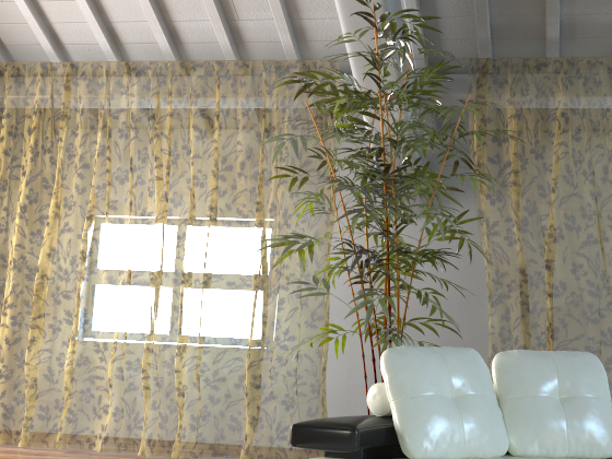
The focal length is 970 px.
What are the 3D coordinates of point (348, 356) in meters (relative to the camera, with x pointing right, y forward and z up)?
(0.30, 6.91, -0.90)

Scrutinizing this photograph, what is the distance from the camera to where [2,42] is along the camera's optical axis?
6.90m

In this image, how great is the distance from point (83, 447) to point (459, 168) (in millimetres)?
9318

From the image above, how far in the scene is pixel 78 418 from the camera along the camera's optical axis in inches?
586

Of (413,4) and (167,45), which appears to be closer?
(413,4)

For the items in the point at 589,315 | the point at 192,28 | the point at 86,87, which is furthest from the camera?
the point at 86,87

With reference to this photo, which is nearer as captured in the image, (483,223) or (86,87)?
(483,223)

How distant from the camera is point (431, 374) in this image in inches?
143

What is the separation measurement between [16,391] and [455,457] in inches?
510

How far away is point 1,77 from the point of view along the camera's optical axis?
53.0 ft

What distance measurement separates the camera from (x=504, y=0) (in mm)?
5752

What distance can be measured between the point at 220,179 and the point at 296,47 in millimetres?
8273

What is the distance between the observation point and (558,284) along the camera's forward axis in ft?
38.0

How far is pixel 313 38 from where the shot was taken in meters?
6.33

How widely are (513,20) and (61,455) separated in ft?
12.7

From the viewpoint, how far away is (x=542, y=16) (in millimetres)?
5813

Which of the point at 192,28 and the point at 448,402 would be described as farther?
the point at 192,28

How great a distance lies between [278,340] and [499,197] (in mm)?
3613

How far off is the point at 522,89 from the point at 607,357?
3405 millimetres

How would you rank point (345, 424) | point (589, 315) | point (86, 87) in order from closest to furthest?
point (345, 424)
point (589, 315)
point (86, 87)

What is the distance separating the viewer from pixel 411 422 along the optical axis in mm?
3516

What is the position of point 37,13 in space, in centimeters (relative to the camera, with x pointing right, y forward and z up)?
(-178, 655, 144)

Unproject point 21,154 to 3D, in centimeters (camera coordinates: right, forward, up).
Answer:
(-463, 1624, 124)
